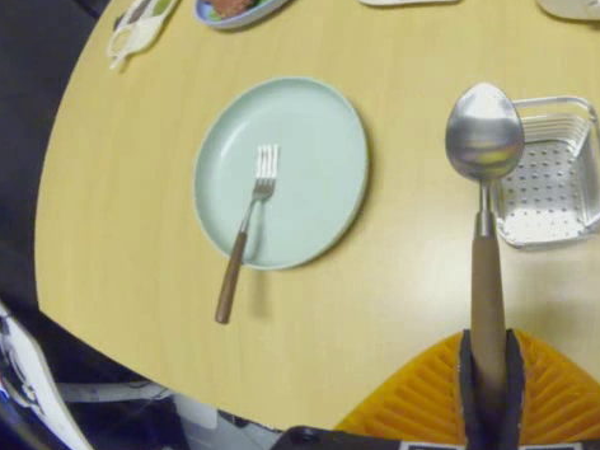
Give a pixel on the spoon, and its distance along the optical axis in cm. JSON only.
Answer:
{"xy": [484, 136], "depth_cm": 16.1}

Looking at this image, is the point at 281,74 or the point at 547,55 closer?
the point at 547,55

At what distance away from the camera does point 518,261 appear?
29.2 centimetres

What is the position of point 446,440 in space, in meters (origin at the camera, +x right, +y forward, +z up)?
(0.025, 0.079, -0.058)

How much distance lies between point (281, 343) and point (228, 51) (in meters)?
0.412

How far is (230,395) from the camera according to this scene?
1.423 feet

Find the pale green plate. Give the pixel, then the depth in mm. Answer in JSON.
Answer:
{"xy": [284, 155], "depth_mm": 418}

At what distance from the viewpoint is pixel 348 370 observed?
0.361 meters

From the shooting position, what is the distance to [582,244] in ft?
0.871

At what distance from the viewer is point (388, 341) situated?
1.128 ft

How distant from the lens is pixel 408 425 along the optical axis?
0.089 m

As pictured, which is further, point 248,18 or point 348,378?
point 248,18

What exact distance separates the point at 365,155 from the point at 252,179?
0.137 meters

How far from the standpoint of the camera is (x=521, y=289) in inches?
11.35

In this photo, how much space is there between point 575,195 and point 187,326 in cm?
44.6

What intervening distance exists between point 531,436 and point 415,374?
1.76 inches

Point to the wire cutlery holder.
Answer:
(556, 172)

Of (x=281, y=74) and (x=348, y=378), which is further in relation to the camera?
(x=281, y=74)

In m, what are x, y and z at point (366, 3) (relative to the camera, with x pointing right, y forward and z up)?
(0.054, 0.407, 0.288)

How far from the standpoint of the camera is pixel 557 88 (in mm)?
293
